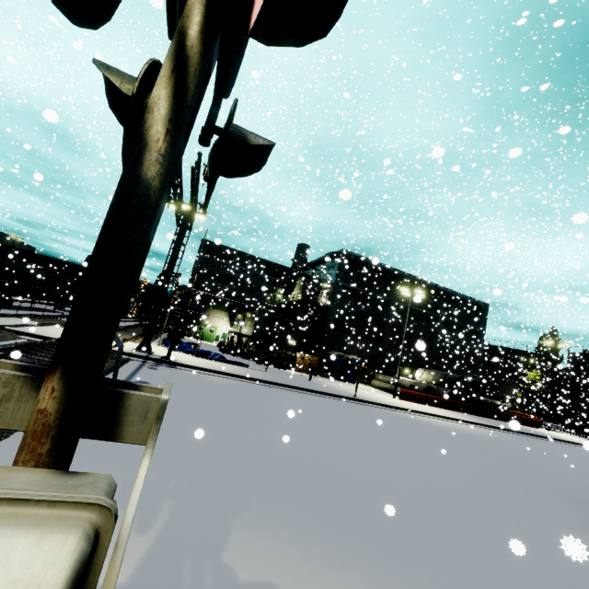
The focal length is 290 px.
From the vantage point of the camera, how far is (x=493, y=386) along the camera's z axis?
5791 centimetres

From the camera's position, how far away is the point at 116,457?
507 cm

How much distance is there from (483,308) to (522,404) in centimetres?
2285

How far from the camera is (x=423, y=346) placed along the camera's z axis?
285cm

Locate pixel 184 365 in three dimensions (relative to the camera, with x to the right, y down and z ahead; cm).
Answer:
(-595, 386, 1593)

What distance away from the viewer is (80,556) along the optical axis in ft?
2.50

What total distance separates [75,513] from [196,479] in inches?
195

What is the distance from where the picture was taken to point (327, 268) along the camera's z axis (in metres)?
38.6

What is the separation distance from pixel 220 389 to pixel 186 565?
995 centimetres

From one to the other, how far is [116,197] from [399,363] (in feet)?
90.8

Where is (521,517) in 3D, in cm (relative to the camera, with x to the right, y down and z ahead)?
(528, 519, 685)

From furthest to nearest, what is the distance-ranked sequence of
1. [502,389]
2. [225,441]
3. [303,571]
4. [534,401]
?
[502,389], [534,401], [225,441], [303,571]

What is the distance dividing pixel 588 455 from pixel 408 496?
84.9 feet

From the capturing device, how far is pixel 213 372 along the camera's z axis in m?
16.4

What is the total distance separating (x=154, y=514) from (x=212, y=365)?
1450cm

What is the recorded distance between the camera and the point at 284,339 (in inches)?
1268

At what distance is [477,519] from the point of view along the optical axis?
6.16 metres

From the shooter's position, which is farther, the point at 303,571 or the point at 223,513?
the point at 223,513

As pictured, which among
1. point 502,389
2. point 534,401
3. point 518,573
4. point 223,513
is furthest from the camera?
point 502,389

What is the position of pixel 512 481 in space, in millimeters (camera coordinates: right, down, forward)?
(7165, 6166, 9695)

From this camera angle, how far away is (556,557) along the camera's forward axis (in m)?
5.39

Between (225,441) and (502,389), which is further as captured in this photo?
(502,389)
